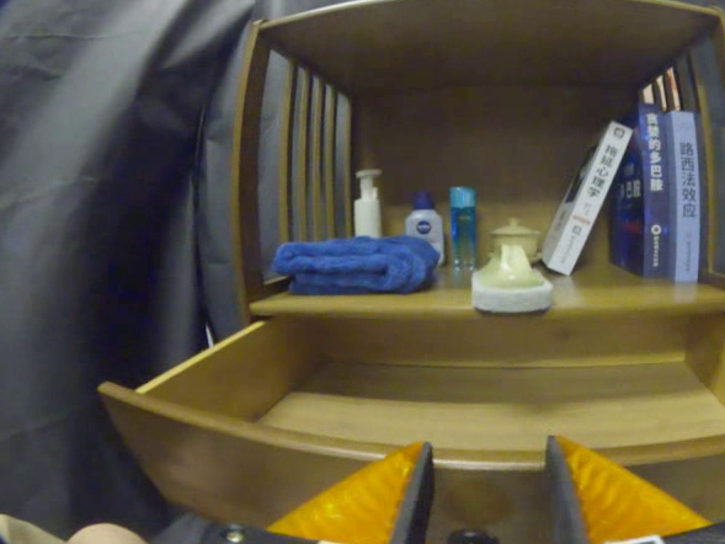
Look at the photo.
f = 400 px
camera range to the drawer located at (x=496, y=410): 374 millimetres
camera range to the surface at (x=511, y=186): 659 millimetres
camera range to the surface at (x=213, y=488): 235 millimetres
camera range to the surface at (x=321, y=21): 414 millimetres
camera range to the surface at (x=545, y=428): 319 millimetres
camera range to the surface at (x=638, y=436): 267 millimetres
